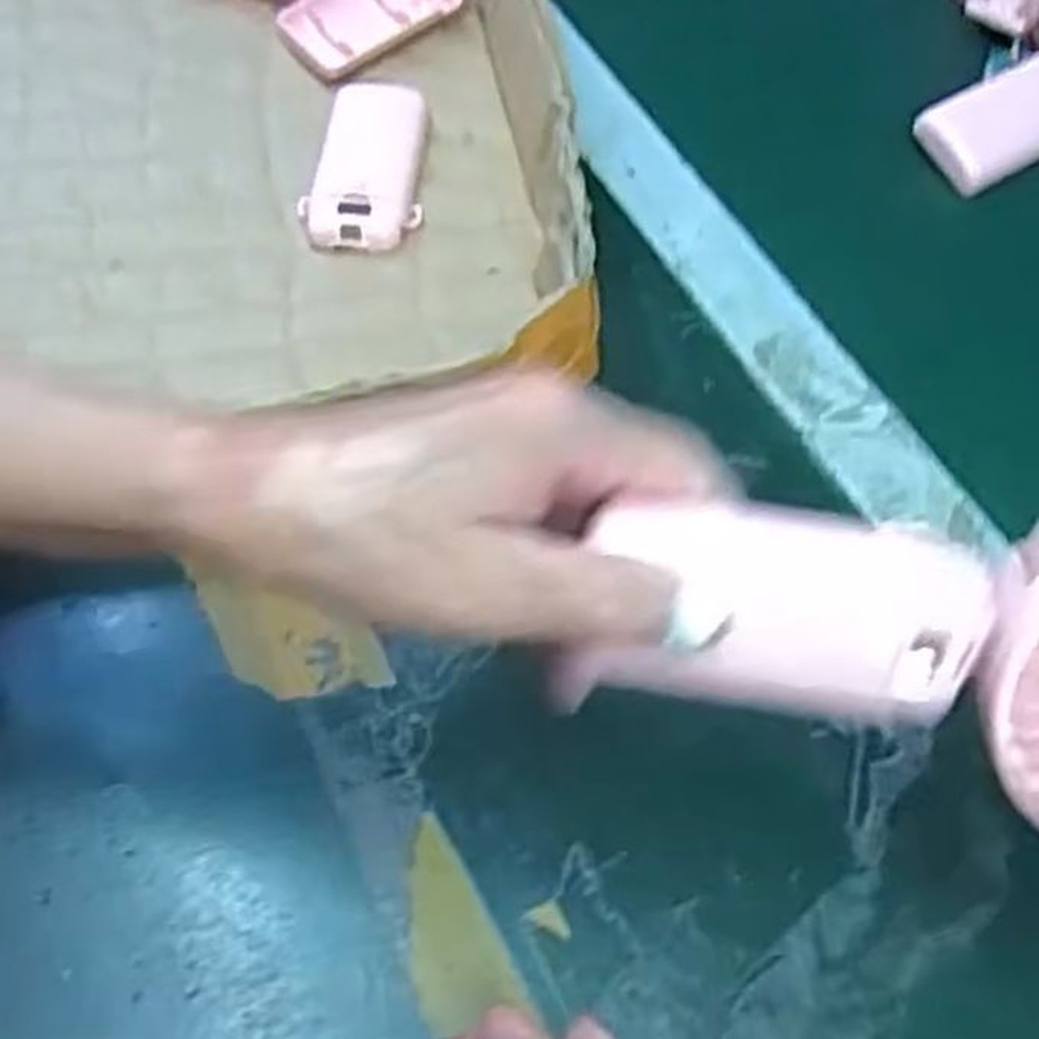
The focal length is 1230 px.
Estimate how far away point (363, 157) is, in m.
0.527
